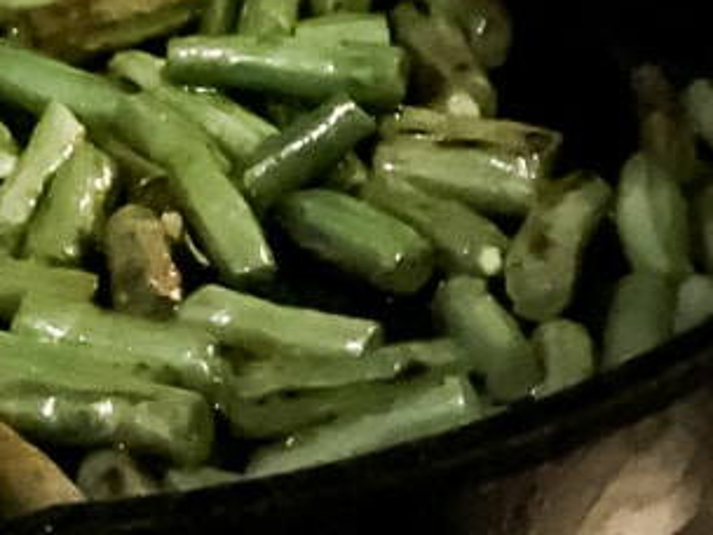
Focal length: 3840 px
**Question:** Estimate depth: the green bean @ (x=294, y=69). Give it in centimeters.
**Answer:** 58.6 cm

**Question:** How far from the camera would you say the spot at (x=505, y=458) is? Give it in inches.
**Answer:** 17.0 in

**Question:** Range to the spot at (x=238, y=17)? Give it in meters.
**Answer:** 0.604 m

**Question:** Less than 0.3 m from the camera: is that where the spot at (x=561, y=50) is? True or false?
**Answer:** false

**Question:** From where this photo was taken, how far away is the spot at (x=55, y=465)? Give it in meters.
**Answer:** 0.501 m

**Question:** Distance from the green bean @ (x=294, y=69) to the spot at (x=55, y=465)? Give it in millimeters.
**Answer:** 106 mm

